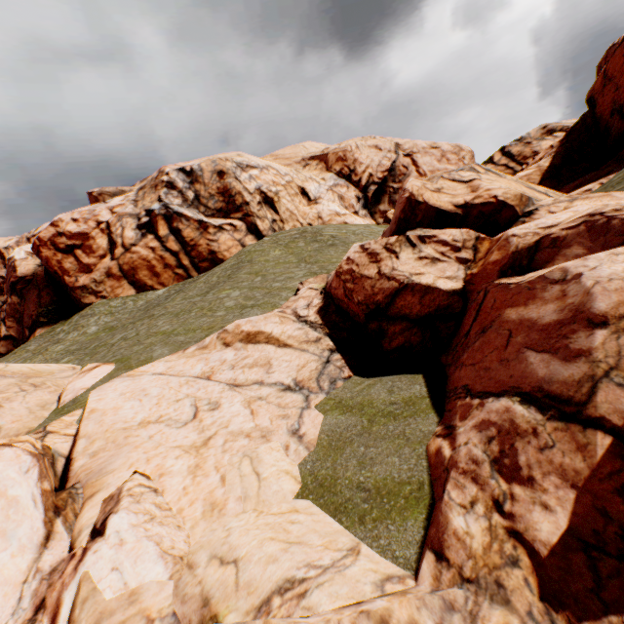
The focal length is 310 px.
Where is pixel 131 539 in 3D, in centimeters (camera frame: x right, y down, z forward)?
(-313, 394, 540)

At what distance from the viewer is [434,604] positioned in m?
3.80

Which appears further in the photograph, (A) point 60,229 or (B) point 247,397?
(A) point 60,229

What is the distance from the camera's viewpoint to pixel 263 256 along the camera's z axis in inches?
1180

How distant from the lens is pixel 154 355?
50.1 ft

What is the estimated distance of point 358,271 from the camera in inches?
493

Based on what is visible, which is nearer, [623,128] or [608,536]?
[608,536]

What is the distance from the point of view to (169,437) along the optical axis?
27.9 feet

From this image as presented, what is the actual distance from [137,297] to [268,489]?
3351 cm

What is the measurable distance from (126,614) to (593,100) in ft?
137

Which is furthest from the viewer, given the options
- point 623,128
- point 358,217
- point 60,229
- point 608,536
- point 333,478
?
point 358,217

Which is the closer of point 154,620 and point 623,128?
point 154,620

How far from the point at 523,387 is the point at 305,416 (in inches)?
237

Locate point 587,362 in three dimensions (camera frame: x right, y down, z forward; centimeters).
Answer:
(420, 77, 476)

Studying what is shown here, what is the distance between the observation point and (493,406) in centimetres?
580

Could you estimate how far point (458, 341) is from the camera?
9320mm

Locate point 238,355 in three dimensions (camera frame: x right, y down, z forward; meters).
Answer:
(-2.92, 1.72, 12.36)

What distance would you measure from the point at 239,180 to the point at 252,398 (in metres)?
34.9

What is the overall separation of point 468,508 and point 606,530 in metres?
1.60

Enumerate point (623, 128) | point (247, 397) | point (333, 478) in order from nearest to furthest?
point (333, 478)
point (247, 397)
point (623, 128)

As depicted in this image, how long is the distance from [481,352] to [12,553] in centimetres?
987

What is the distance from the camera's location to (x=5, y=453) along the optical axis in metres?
5.88

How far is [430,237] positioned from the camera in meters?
12.1
